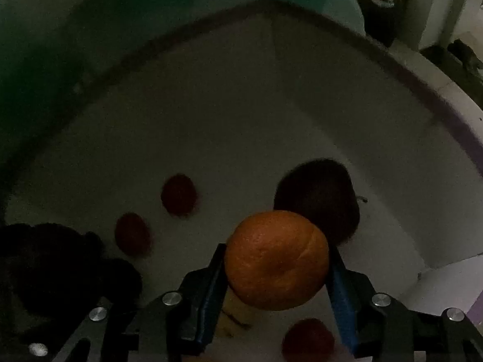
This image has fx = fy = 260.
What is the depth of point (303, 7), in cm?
15.1
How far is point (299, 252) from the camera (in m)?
0.091
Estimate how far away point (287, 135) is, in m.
0.234
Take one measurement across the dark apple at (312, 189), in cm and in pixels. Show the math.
Physical span ≈ 5.8 cm
Edge pixels: (286, 173), (360, 219)
Apparent span = √((360 − 286)² + (219 − 173)²) = 87 px
